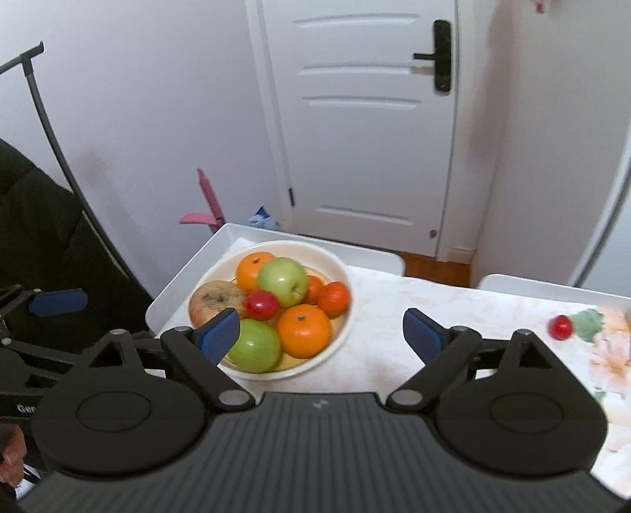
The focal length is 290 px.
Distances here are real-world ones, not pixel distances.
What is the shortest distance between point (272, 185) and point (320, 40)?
2.449 ft

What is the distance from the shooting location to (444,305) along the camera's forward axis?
1.087ft

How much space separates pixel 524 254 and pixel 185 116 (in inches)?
42.57

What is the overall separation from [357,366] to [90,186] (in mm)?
745

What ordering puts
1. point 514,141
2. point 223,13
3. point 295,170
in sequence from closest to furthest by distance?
point 514,141 < point 223,13 < point 295,170

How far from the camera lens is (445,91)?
2.993 feet

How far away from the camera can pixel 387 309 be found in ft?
1.11

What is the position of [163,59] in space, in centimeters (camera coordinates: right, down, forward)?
(-47.6, -56.2, 67.6)

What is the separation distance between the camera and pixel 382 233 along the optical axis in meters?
1.47

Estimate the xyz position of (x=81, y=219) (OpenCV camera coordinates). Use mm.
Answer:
(-529, -52, 493)

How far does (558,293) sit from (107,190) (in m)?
0.97

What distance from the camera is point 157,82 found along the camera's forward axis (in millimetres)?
689

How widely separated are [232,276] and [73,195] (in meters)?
0.47

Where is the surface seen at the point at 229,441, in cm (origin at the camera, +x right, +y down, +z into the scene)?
(-1.6, 3.6, 4.3)

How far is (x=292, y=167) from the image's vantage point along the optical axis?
1.41m

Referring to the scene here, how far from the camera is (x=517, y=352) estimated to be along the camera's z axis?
6.8cm

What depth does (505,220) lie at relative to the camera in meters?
0.82

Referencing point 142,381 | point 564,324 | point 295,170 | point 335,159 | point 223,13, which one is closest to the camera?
point 142,381

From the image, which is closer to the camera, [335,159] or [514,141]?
[514,141]

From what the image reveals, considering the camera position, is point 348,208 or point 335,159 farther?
point 348,208

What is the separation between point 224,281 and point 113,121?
643 millimetres

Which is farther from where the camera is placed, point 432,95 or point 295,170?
point 295,170

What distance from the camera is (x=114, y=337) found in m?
0.07
